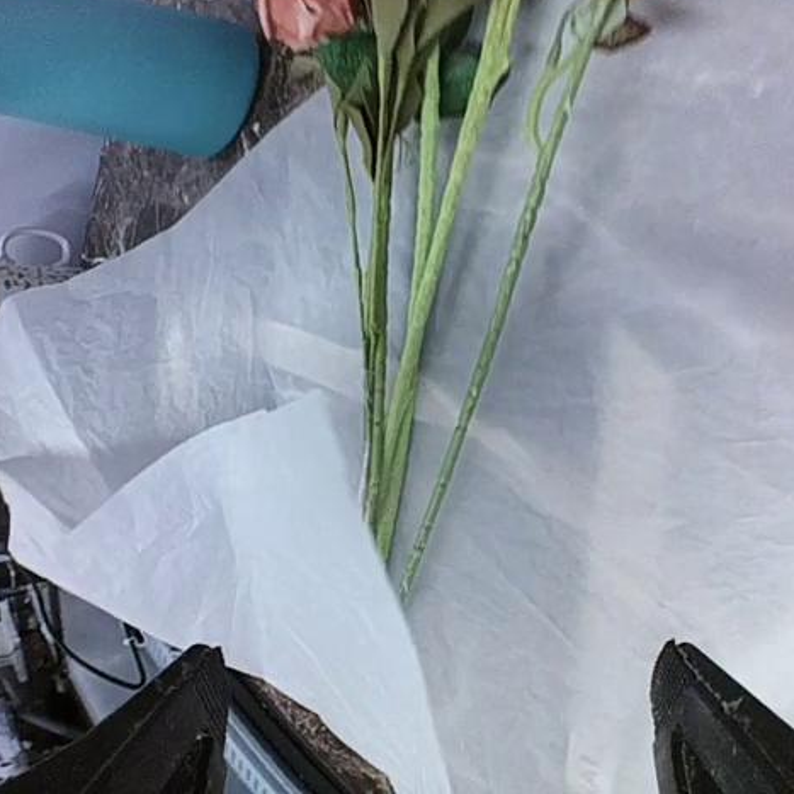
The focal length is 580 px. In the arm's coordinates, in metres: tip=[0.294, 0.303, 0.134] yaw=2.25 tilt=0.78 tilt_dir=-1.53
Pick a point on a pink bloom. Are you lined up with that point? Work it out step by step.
Pink bloom: at (305, 12)
Going straight down, the gripper lands at: (659, 533)
Offset right in the picture ≈ -0.106 m
Offset up in the picture ≈ 0.200 m
Picture right, in the arm's axes = (cos(yaw), sin(yaw)) = (cos(2.25), sin(2.25)) = (-0.628, 0.778)
Picture up, in the arm's axes = (-sin(yaw), cos(yaw)) = (-0.778, -0.628)
Move = offset right × picture right + offset up × picture up = -0.106 × (-0.628, 0.778) + 0.200 × (-0.778, -0.628) = (-0.089, -0.208) m
Goal = tip + move = (0.294, 0.303) + (-0.089, -0.208) = (0.205, 0.095) m
Distance to move = √((-0.089)² + (-0.208)²) = 0.226 m
Lined up (within 0.02 m)? 0.226 ≥ 0.02, so no
